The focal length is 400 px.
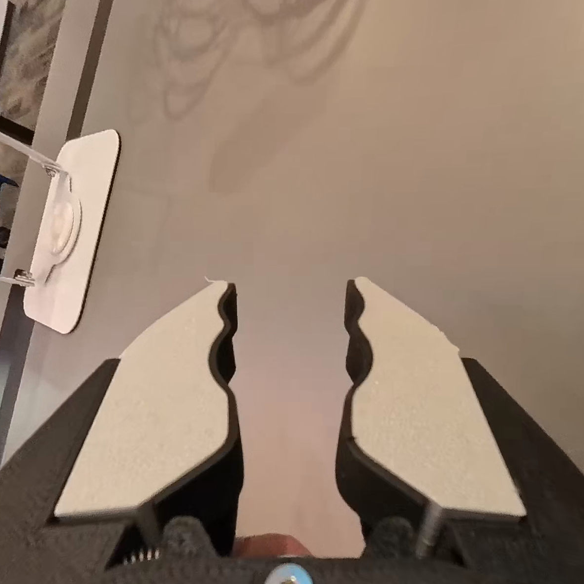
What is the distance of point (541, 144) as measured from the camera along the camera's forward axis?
17.2 cm

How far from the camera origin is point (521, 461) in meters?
0.07

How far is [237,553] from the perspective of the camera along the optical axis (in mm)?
224

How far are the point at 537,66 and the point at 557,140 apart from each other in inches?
1.50

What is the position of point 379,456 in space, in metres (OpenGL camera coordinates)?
(0.015, -0.029, -0.068)

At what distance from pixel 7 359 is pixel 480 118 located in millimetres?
600

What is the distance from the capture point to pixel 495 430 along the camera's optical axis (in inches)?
2.86

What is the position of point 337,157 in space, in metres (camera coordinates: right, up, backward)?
(0.027, 0.079, -0.241)

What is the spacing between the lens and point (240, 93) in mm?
313

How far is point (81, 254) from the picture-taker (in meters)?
0.43

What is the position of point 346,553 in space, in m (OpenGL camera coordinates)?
(0.027, -0.129, -0.186)

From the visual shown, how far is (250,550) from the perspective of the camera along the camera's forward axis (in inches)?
8.61

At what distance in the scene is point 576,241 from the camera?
156 mm

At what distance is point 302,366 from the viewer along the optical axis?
226mm
